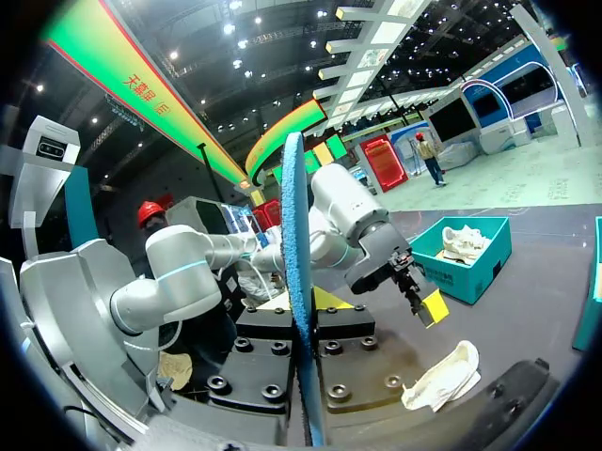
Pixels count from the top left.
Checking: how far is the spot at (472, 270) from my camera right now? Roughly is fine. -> Close to 38 cm.
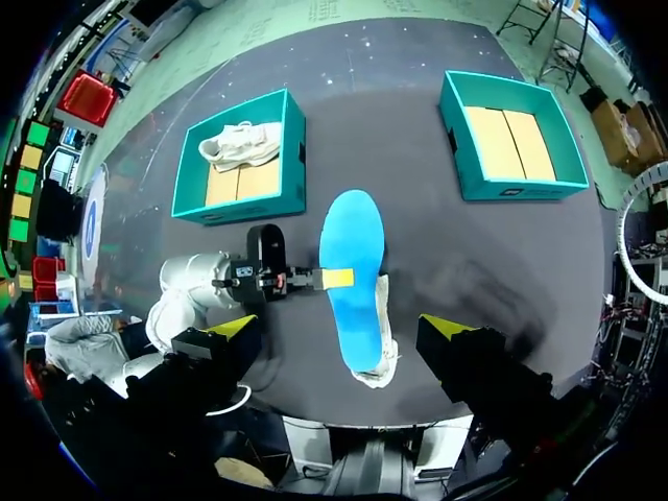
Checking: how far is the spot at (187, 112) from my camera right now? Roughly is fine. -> Close to 77 cm.
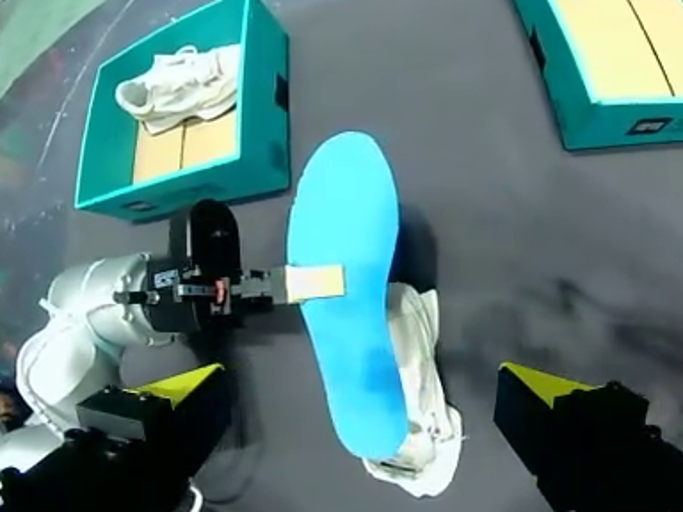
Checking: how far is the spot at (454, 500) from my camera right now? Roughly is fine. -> Close to 44 cm.
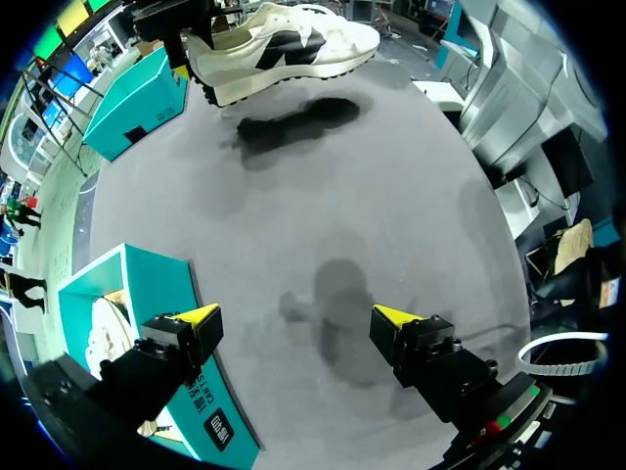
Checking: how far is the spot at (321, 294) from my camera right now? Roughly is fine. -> Close to 28 cm.
